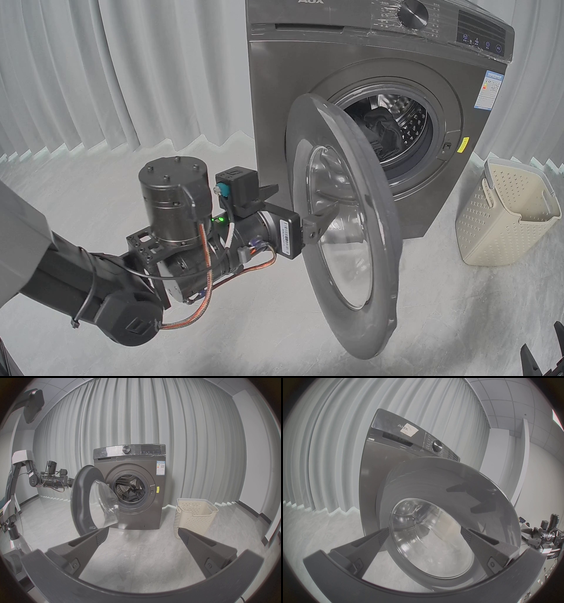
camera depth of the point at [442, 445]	14.9 inches.
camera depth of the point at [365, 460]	8.3 inches.
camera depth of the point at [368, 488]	10.0 inches.
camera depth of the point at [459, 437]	41.1 inches.
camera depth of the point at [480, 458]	68.0 inches.
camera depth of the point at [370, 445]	7.8 inches.
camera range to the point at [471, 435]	45.9 inches.
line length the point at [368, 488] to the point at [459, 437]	56.8 inches.
